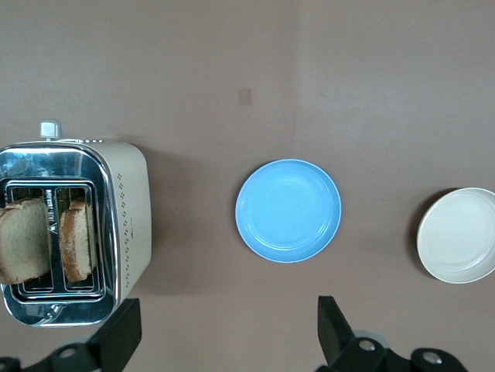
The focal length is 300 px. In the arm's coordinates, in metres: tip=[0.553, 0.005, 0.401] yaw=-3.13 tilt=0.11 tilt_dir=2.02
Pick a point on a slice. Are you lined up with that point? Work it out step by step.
Slice: at (25, 253)
Going straight down, the gripper lands at: (234, 183)
Error right in the image ≈ -0.262 m
Error up in the image ≈ -0.050 m
Image right, in the arm's axes = (cos(yaw), sin(yaw)) = (cos(-3.13), sin(-3.13)) = (-1.000, -0.012)
Image up, in the arm's axes = (-sin(yaw), cos(yaw)) = (0.012, -1.000)
Move = error right · image right + error up · image up = -0.262 · (-1.000, -0.012) + (-0.050) · (0.012, -1.000) = (0.261, 0.053) m
Target = tip + move = (0.553, 0.005) + (0.261, 0.053) = (0.814, 0.058) m
Length of the move = √(0.261² + 0.053²) = 0.266 m
Lined up (within 0.02 m)? 0.266 ≥ 0.02, so no
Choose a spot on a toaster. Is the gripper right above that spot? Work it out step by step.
Toaster: at (59, 170)
Going straight down, the gripper lands at: (234, 183)
Error right in the image ≈ -0.214 m
Error up in the image ≈ 0.051 m
Image right, in the arm's axes = (cos(yaw), sin(yaw)) = (cos(-3.13), sin(-3.13)) = (-1.000, -0.012)
Image up, in the arm's axes = (-sin(yaw), cos(yaw)) = (0.012, -1.000)
Move = error right · image right + error up · image up = -0.214 · (-1.000, -0.012) + 0.051 · (0.012, -1.000) = (0.215, -0.048) m
Target = tip + move = (0.553, 0.005) + (0.215, -0.048) = (0.768, -0.043) m
Length of the move = √(0.215² + (-0.048)²) = 0.220 m
Lined up (within 0.02 m)? 0.220 ≥ 0.02, so no
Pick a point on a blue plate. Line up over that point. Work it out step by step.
Blue plate: at (288, 207)
Going straight down, the gripper lands at: (234, 183)
Error right in the image ≈ 0.100 m
Error up in the image ≈ -0.049 m
Image right, in the arm's axes = (cos(yaw), sin(yaw)) = (cos(-3.13), sin(-3.13)) = (-1.000, -0.012)
Image up, in the arm's axes = (-sin(yaw), cos(yaw)) = (0.012, -1.000)
Move = error right · image right + error up · image up = 0.100 · (-1.000, -0.012) + (-0.049) · (0.012, -1.000) = (-0.101, 0.048) m
Target = tip + move = (0.553, 0.005) + (-0.101, 0.048) = (0.452, 0.053) m
Length of the move = √((-0.101)² + 0.048²) = 0.112 m
Lined up already (within 0.02 m)? 0.112 ≥ 0.02, so no
